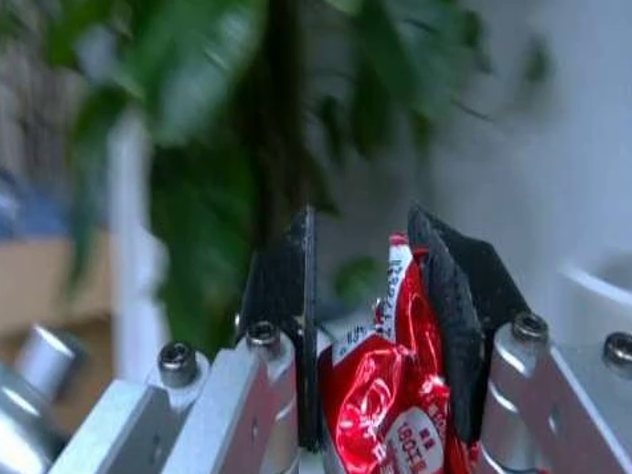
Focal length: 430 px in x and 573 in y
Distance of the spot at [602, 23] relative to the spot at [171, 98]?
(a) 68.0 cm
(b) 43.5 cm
a
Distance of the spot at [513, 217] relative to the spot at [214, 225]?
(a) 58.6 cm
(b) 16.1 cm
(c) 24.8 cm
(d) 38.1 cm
a
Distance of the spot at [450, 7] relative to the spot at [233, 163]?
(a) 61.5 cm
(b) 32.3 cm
b
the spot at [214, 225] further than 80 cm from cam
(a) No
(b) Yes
a
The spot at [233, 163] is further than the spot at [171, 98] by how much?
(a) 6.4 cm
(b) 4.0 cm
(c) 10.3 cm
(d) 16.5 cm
d
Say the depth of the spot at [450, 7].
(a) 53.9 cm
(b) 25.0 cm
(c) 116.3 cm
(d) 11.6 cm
a
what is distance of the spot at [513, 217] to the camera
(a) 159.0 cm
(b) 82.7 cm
b
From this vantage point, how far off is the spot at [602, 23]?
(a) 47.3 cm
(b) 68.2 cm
b
